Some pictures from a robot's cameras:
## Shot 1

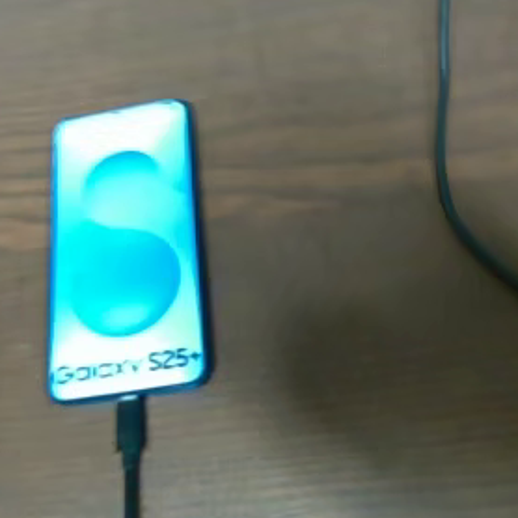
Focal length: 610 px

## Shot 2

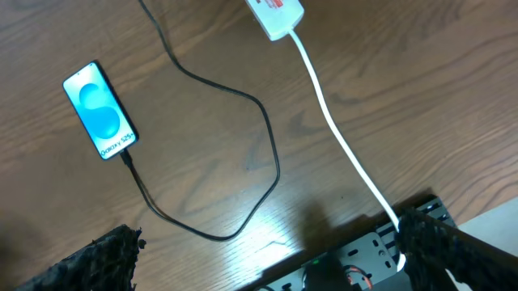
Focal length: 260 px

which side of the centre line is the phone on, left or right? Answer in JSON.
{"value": "left"}
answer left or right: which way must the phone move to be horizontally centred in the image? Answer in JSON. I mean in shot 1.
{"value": "right"}
